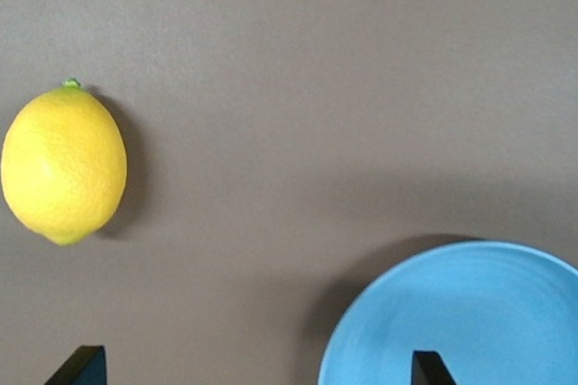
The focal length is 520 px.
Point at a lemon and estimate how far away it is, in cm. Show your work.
Position in the image: (64, 163)
Endpoints: (27, 104), (99, 228)
Apparent size = sqrt((99 - 27)^2 + (228 - 104)^2) = 143 px
Actual size: about 7.1 cm
Distance = focal length * actual size / apparent size = 520 * 7.1 / 143 = 25.8 cm
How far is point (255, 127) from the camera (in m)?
0.32
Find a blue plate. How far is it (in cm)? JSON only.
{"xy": [530, 340], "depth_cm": 33.2}
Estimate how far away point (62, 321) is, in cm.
33.7
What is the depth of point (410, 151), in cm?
32.7
